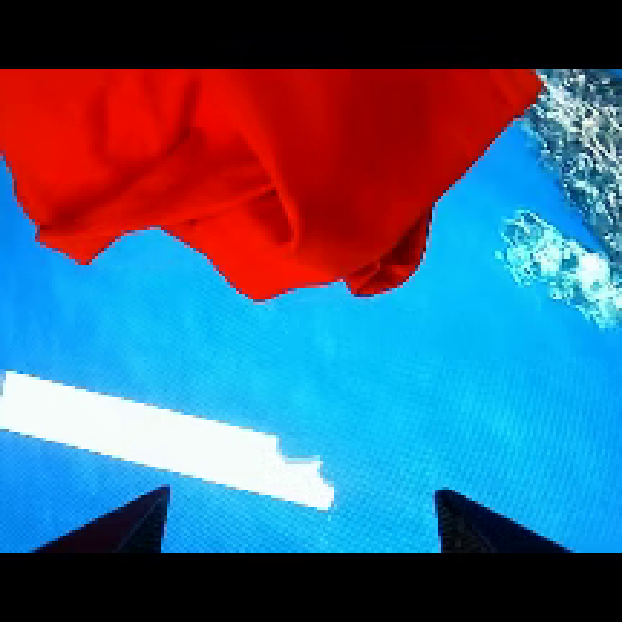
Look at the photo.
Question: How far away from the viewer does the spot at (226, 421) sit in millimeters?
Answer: 345

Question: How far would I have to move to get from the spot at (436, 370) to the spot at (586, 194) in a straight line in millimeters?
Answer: 103

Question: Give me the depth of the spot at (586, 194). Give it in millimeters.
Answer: 308

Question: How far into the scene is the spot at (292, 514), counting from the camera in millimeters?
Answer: 344

